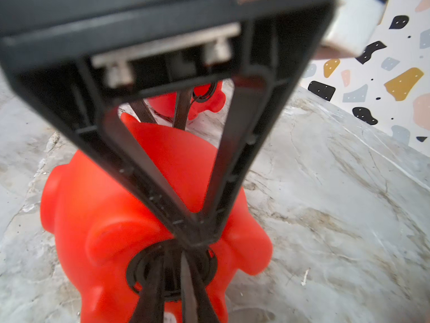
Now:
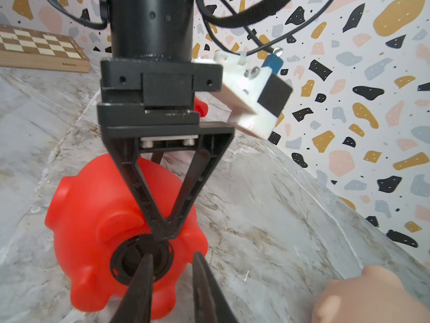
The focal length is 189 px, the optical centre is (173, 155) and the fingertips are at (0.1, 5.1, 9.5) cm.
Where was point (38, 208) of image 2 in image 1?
[31, 206]
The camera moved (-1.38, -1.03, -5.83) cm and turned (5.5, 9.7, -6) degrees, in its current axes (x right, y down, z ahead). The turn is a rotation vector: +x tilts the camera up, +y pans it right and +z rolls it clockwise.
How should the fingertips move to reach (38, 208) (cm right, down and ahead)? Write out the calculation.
In image 1: (31, 206)
Lens distortion: small
Without the rotation = (31, 206) rotated by (-5.5, -9.7, 6) degrees = (-40, 216)
Parallax in x = -40 − 38 = -78 px
Pixels from centre = -40 − 173 = -213 px
Depth = (focal length × move right − pixels from centre × move ahead) / parallax = (189 × (-1.38) − (-213) × (-5.83)) / (-78) = (-260.82 − 1241.79) / (-78) = -1502.61 / (-78) = 19.3 cm
Right of the camera ≈ -13.8 cm
Down from the camera ≈ 5.1 cm
Offset = (right, down, depth) − fingertips = (-13.8, 5.1, 19.3) − (0.1, 5.1, 9.5) = (-13.9, 0.0, 9.8) cm
Would closing now pinch that exact spot? no
